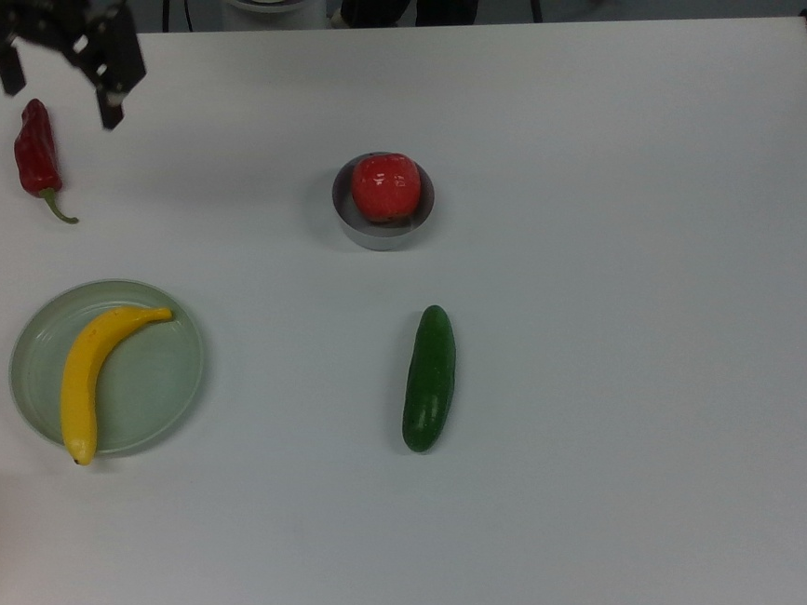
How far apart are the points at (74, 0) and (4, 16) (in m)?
0.06
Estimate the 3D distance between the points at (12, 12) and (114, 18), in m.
0.08
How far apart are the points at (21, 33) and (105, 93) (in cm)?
7.2
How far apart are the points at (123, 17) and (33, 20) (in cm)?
7.1
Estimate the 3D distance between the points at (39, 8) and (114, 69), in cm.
6.5
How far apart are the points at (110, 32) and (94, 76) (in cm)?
4.8
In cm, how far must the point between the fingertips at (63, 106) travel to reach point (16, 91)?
4.3
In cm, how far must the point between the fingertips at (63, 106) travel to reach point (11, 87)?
4.4
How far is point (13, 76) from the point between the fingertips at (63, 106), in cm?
4.5
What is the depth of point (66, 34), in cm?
60.2
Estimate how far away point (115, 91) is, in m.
0.63
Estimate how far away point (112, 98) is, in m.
0.64
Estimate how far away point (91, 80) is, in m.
0.62
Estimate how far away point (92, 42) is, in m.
0.63
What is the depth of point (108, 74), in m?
0.63
